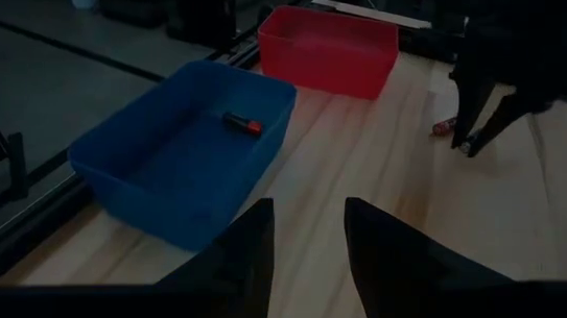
The depth at the spot at pixel <282, 225> is 11.8 inches.
The camera sees the spot at pixel <99, 204> at a depth of 11.7 inches.
From the viewpoint of this photo, the spot at pixel <111, 191> is 9.7 inches away.
From the viewpoint of this photo, the spot at pixel <170, 184> is 12.7 inches away.
In terms of distance to the camera, between the spot at pixel <322, 122> and the spot at pixel <324, 220> the larger belongs to the spot at pixel <322, 122>.
From the look of it, the spot at pixel <215, 211> is 9.8 inches from the camera.
